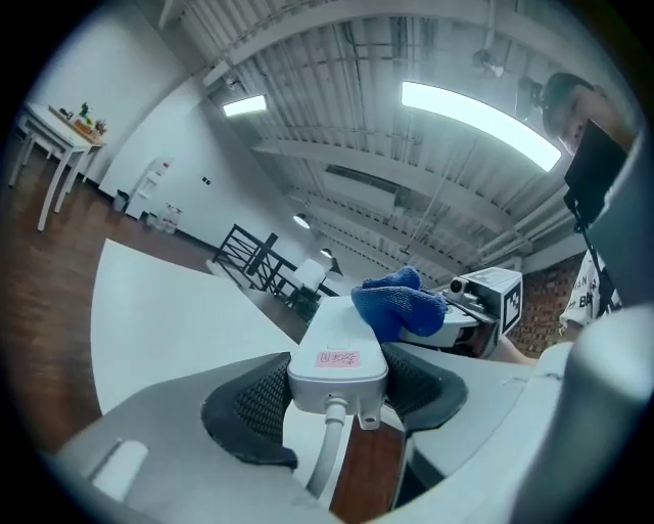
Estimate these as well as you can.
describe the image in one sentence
A fisheye view from a gripper in a white-walled room with a wood floor, with a white corded device between dark gripper fingers, a knobbly blue item behind it and a person off to the right.

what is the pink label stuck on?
the white corded device

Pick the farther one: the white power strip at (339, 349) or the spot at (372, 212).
The spot at (372, 212).

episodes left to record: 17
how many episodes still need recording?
17 episodes

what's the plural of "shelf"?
The plural of "shelf" is "shelves".

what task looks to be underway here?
handling a white corded device

